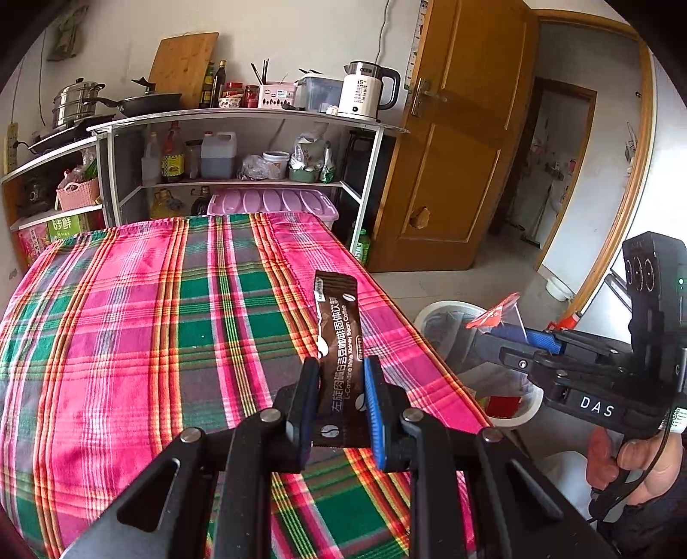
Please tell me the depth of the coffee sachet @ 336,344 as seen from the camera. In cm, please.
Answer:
12.5 cm.
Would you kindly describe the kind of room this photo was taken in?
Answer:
It is an indoor home space with kitchen items on shelves along the wall and an open wooden door.
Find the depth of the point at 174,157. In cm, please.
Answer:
86.9 cm.
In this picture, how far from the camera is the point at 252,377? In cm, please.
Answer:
20.9 cm.
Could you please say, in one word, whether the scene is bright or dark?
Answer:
Bright
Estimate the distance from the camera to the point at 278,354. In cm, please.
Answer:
23.4 cm.
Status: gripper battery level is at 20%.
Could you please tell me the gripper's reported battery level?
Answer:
It is 20%.
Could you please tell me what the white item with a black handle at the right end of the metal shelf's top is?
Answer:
It is an electric kettle.
